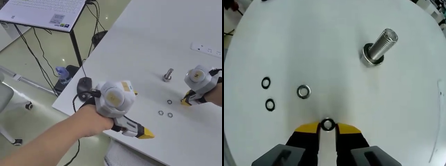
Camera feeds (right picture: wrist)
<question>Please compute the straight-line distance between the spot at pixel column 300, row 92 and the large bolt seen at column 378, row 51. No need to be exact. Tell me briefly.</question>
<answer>Best guess: 12 cm.</answer>
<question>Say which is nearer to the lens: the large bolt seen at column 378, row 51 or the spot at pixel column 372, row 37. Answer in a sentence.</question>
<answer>The nearer one is the large bolt seen at column 378, row 51.</answer>
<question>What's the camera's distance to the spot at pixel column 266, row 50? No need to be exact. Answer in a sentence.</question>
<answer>That's 14 cm.</answer>
